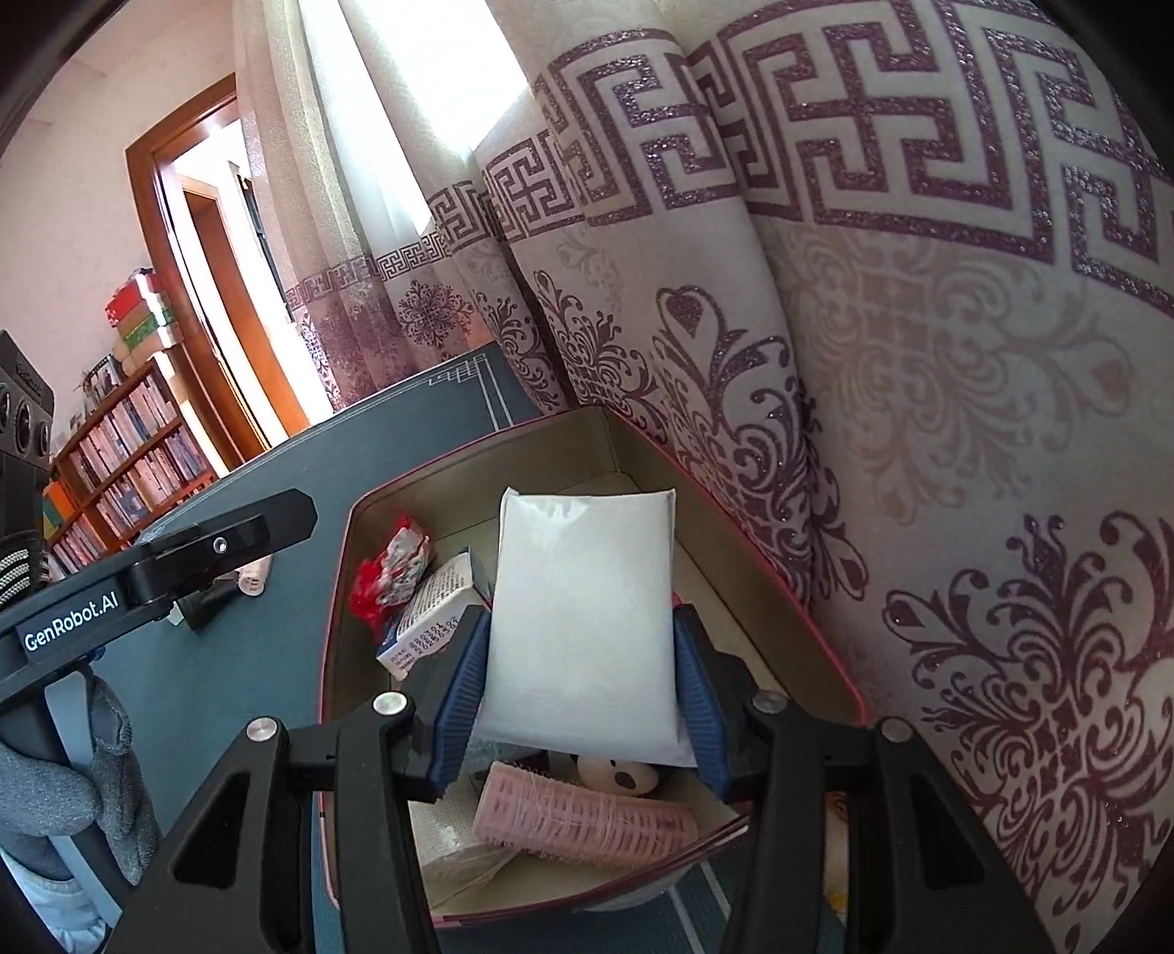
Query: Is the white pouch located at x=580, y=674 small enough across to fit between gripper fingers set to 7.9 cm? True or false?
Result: True
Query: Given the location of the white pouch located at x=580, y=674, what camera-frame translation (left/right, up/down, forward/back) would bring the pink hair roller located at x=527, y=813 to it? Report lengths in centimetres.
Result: Right 1.6 cm / up 5.1 cm / back 0.7 cm
